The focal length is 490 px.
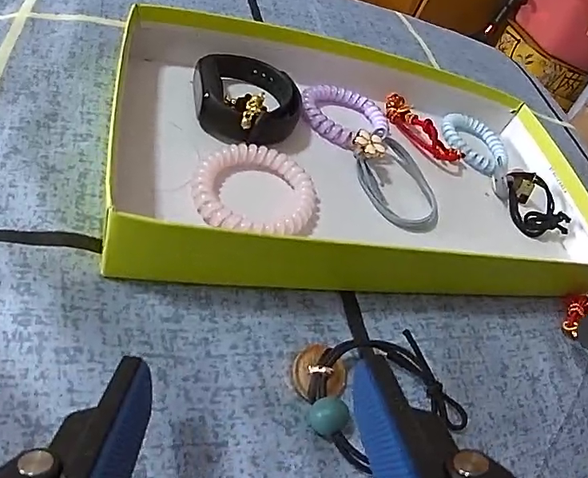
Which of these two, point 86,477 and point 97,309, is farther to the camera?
point 97,309

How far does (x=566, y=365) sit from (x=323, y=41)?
0.719 ft

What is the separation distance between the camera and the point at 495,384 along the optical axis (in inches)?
7.59

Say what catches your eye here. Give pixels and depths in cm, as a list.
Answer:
- black wristband (246, 101): 22.0 cm

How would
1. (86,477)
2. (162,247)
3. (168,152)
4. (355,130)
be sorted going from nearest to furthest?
(86,477) → (162,247) → (168,152) → (355,130)

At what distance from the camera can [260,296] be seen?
0.18m

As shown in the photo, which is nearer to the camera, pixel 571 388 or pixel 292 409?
pixel 292 409

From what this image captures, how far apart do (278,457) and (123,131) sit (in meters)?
0.15

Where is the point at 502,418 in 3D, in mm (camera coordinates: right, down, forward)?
(89, 74, 184)

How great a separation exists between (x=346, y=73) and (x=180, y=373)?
0.21 meters

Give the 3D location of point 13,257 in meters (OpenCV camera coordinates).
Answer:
(-0.094, 0.006, 0.146)

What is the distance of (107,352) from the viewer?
0.14 meters

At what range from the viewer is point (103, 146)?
7.72 inches

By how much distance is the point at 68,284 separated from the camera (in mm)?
150

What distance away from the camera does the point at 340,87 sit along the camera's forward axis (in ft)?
0.94

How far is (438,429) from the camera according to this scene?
9.0 cm

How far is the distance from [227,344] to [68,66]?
0.16 metres

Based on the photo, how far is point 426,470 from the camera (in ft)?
0.26
